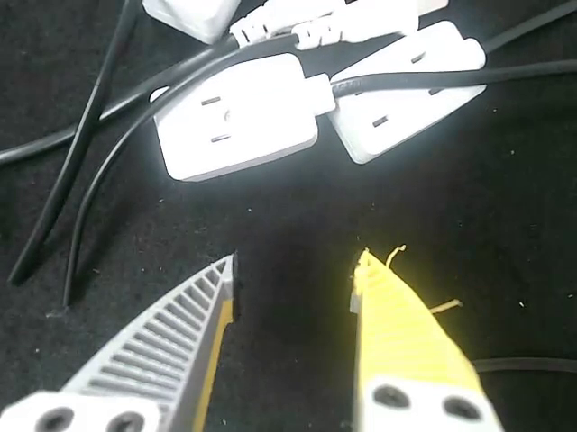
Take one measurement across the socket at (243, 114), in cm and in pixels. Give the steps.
Actual span ≈ 5.5 cm
Edges: (159, 139), (324, 92)
Span in the image = √((324 − 159)² + (139 − 92)²) = 172 px
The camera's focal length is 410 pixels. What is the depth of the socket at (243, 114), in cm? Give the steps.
Distance from the camera = focal length × actual span ÷ span in the image = 410 × 5.5 ÷ 172 = 13.1 cm
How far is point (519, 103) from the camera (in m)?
0.159
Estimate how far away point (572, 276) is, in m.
0.156
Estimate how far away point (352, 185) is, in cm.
15.5
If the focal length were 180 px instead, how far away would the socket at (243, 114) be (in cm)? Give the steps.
Distance from the camera = focal length × actual span ÷ span in the image = 180 × 5.5 ÷ 172 = 5.8 cm
